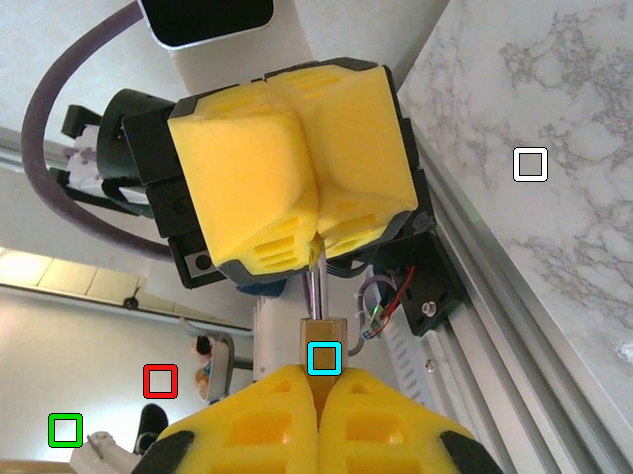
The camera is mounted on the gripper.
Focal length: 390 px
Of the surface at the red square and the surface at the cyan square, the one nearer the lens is the surface at the cyan square.
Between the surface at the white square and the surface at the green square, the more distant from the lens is the surface at the green square.
